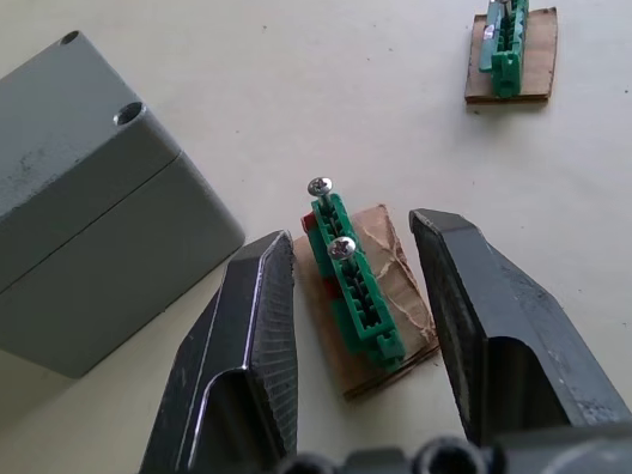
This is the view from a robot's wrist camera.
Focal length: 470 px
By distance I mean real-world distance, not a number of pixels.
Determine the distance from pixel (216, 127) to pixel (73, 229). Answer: 8.0 cm
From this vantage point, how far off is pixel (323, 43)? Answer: 18.5 cm
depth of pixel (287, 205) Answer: 14.2 cm
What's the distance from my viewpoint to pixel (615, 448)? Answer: 4.9 cm
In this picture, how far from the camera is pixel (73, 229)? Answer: 10.5 cm
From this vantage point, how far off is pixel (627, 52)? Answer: 13.9 cm
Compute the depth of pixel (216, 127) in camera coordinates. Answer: 17.3 cm
